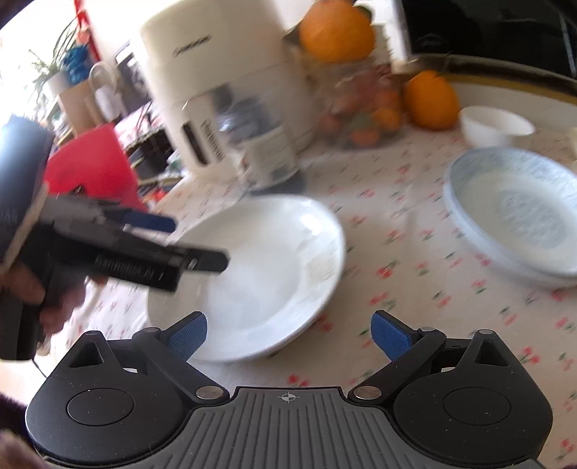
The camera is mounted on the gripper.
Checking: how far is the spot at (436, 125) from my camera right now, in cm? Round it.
34 cm
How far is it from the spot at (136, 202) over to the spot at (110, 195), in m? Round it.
0.06 m
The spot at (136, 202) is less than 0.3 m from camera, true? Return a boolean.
False
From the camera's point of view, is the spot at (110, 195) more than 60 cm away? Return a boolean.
False
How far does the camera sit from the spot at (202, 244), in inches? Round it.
11 in
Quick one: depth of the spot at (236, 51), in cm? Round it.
27 cm
